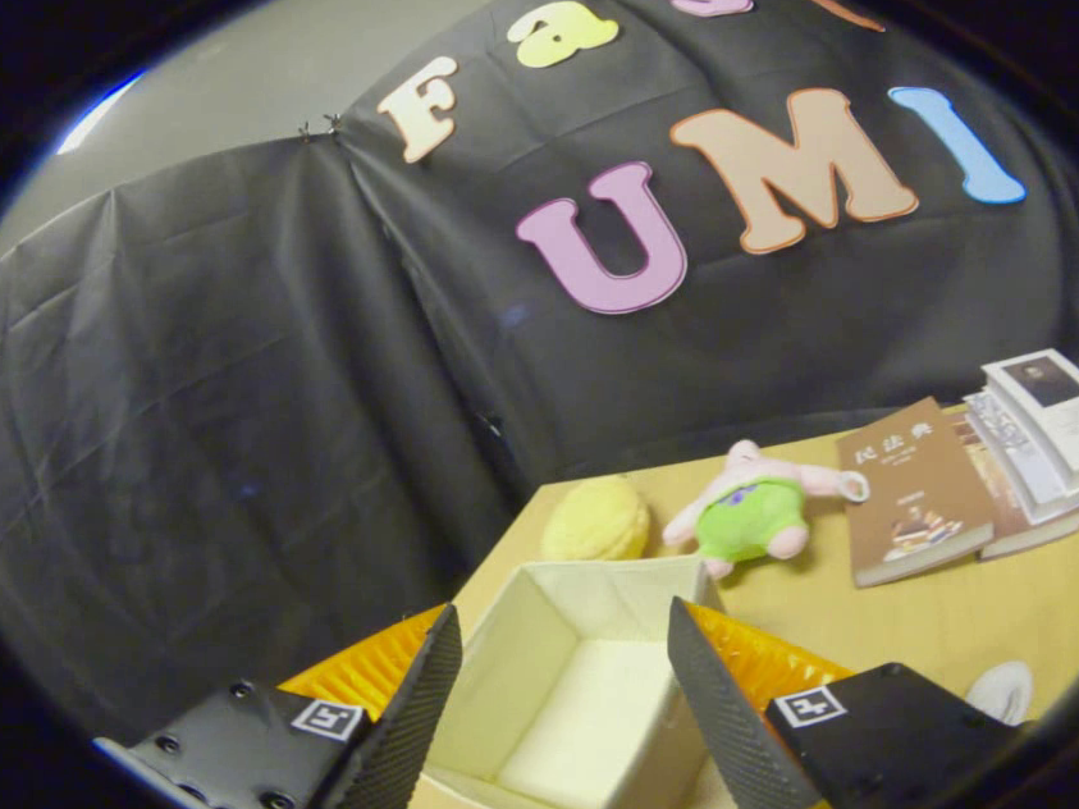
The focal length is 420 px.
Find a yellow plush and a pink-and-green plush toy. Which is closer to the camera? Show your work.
Yellow plush: pixel (597, 519), depth ≈ 56.7 cm
Pink-and-green plush toy: pixel (760, 506), depth ≈ 42.9 cm
Comparison: 42.9 < 56.7
Closer: pink-and-green plush toy
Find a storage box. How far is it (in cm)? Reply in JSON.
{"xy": [575, 700], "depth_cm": 37.9}
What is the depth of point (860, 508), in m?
0.410
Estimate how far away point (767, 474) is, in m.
0.451
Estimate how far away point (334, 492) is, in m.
0.776
